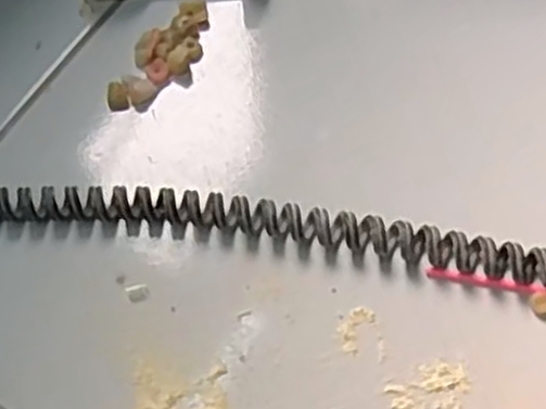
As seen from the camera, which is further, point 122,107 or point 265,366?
point 122,107

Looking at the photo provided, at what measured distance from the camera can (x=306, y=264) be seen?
0.343m

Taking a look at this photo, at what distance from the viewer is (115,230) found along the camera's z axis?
34.8cm

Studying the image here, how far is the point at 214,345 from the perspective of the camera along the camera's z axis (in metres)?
0.327

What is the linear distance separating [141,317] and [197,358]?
0.094ft

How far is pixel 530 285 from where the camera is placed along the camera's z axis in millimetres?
333

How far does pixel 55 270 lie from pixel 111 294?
0.027 m

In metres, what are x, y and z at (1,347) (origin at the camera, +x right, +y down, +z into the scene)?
(-0.109, 0.058, 0.328)

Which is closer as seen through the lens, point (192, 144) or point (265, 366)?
point (265, 366)

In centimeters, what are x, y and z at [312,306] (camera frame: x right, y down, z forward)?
(1.5, 4.1, 33.5)

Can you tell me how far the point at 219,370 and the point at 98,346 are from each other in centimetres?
5.0

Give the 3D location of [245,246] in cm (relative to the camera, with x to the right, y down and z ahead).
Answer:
(-1.2, 1.8, 34.6)

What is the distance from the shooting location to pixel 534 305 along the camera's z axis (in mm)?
332

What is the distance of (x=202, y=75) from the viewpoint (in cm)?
38.9

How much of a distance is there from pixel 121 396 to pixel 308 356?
0.074 meters

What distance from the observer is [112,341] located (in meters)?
0.329

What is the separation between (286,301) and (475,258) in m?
0.078

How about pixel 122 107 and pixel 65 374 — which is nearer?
pixel 65 374

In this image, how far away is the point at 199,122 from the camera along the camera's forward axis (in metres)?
0.374

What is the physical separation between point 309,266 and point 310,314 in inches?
0.81

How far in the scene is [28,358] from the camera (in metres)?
0.326
